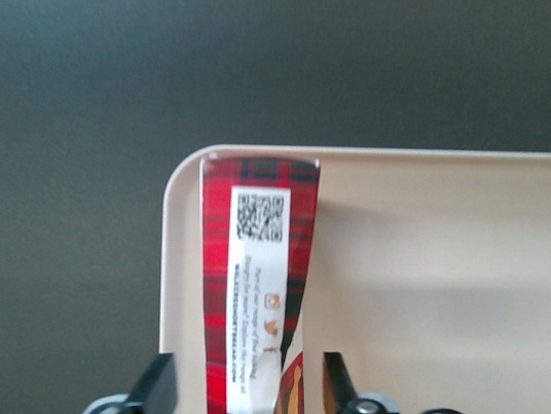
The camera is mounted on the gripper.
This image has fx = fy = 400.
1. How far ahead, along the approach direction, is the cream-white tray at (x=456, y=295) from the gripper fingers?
7.3 cm
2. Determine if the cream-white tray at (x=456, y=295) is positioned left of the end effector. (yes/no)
No
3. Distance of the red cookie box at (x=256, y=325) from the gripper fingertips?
4.6 cm
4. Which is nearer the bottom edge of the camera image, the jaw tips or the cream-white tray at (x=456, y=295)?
The jaw tips
